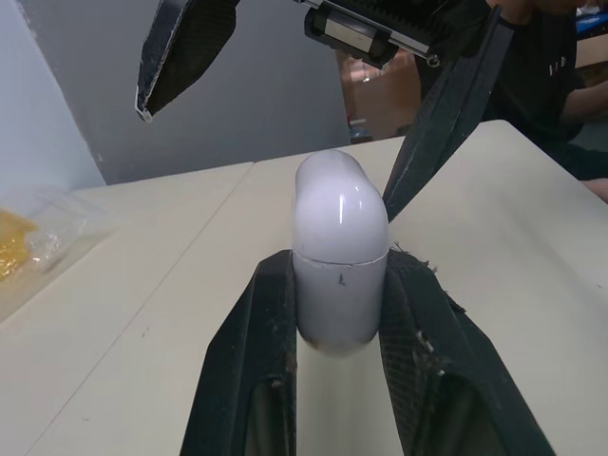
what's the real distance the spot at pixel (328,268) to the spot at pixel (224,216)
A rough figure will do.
371 mm
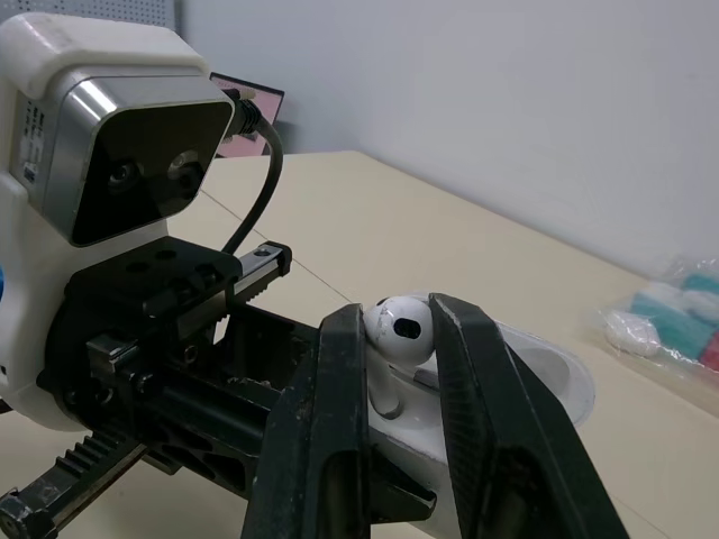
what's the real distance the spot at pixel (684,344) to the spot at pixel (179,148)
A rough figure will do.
460 mm
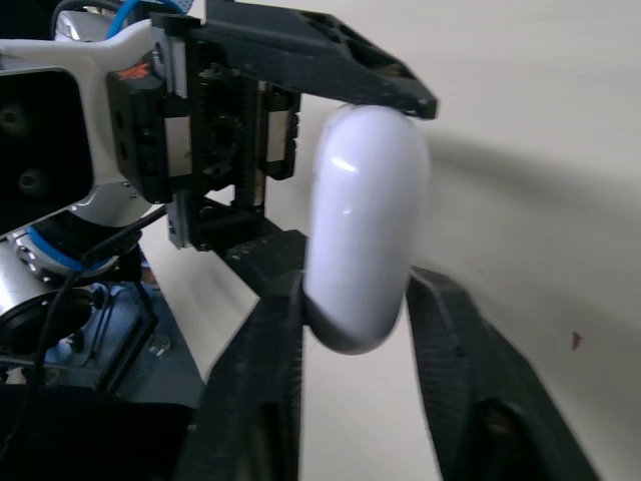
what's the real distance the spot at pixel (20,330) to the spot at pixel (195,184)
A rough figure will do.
221 mm
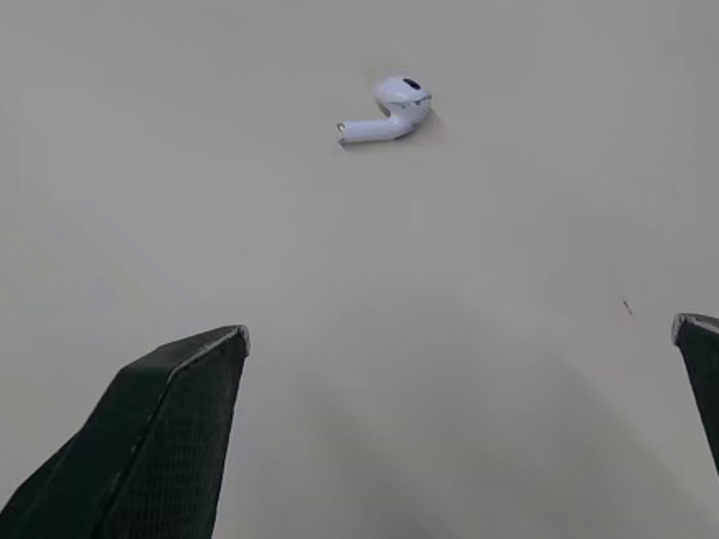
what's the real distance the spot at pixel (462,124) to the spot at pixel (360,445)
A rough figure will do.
98 mm
